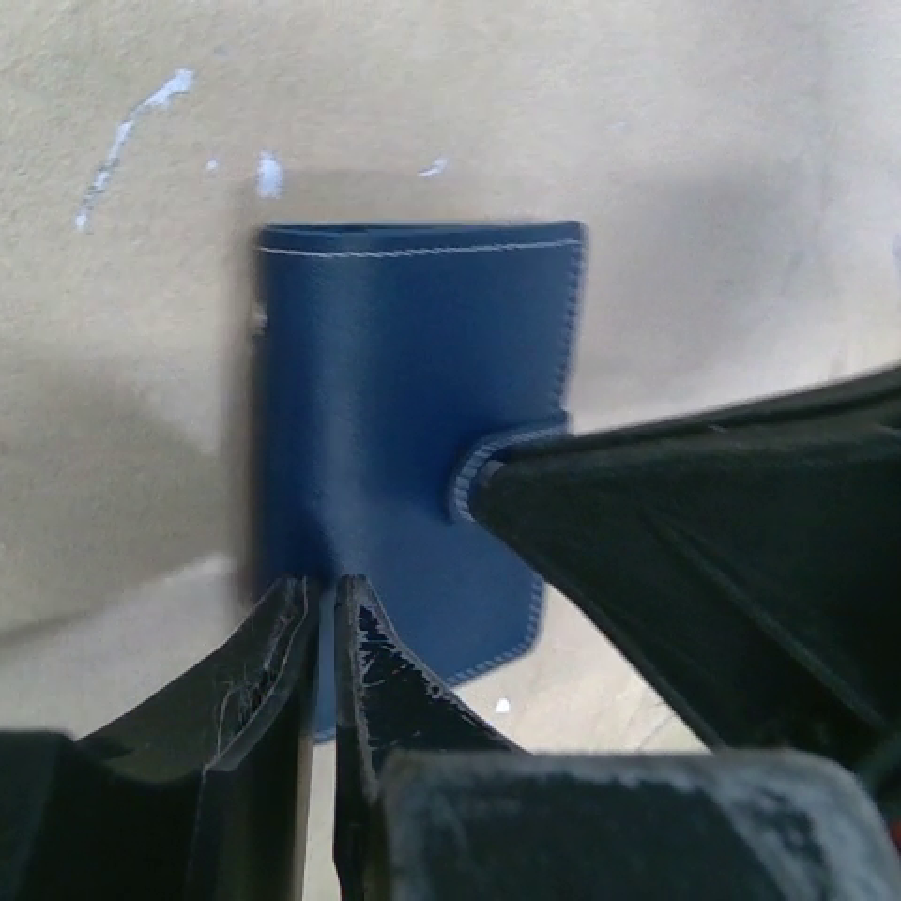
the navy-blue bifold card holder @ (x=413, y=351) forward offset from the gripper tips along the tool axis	3.9 centimeters
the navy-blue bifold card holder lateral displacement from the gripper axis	1.6 centimeters to the right
